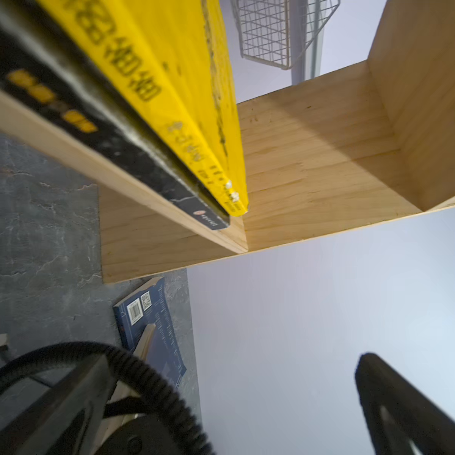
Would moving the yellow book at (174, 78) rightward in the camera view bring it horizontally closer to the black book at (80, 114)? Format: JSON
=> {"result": "no"}
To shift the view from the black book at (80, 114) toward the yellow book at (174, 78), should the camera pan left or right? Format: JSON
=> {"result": "right"}
